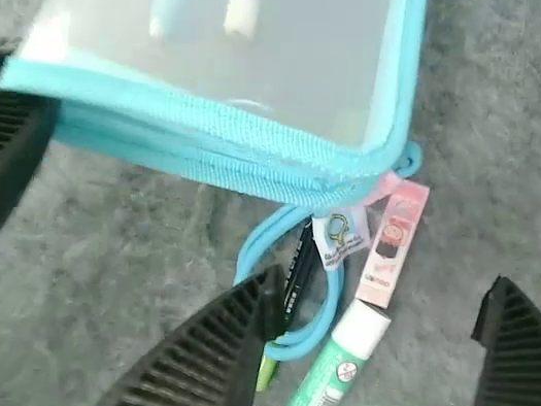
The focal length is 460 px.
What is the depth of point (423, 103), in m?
0.23
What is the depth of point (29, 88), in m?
0.15
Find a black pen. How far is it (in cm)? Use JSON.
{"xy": [295, 274], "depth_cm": 22.4}
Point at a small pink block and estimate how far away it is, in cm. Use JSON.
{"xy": [391, 230], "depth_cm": 21.9}
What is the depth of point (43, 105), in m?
0.15
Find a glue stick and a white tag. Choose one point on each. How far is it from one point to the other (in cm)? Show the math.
Glue stick: pixel (329, 377), depth ≈ 20.7 cm
White tag: pixel (339, 236), depth ≈ 22.6 cm
Offset in the image plane ≈ 6.2 cm
Depth offset = 22.6 - 20.7 = 1.9 cm
Straight-line distance = sqrt(offset in the image plane^2 + depth offset^2) = sqrt(6.2^2 + 1.9^2) = 6.5 cm
